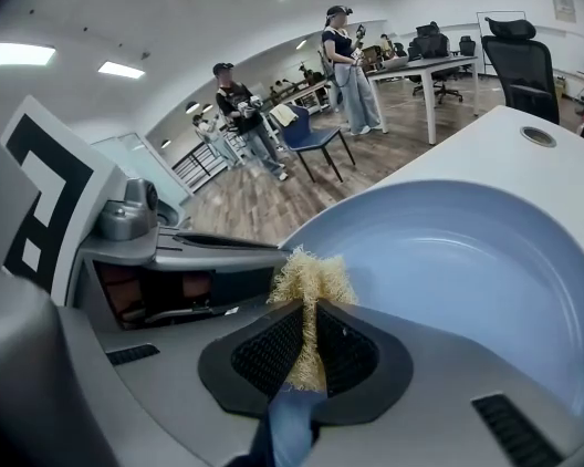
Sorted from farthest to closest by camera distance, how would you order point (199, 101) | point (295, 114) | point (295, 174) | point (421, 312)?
point (199, 101) → point (295, 174) → point (295, 114) → point (421, 312)

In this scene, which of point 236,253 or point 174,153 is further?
point 174,153

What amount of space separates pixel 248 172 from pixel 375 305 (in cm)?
344.9

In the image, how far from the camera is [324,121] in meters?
3.13

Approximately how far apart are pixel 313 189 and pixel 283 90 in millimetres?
4533

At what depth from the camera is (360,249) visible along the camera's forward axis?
137 mm

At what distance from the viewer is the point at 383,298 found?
0.356ft

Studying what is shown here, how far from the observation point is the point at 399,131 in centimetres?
156.5

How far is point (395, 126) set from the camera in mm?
1680

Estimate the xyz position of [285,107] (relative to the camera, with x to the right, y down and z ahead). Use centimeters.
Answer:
(-8.3, -120.3, 136.6)

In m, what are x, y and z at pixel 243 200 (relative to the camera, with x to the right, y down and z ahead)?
(-0.703, -0.466, 2.373)

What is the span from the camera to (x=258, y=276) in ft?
0.33

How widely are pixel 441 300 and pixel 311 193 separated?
162.0 centimetres

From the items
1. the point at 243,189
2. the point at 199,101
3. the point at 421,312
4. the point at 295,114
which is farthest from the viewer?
the point at 199,101

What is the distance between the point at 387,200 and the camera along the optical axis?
0.413 feet

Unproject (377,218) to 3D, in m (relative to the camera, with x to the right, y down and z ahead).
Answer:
(0.074, -0.012, 0.133)

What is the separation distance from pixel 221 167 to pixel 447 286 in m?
5.13

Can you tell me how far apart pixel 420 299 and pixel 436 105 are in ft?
10.55

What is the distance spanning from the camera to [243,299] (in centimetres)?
9.7

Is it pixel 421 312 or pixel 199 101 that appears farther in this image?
pixel 199 101

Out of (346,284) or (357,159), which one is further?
(357,159)

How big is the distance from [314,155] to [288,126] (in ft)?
2.85

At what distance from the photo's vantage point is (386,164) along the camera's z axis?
52.40 inches
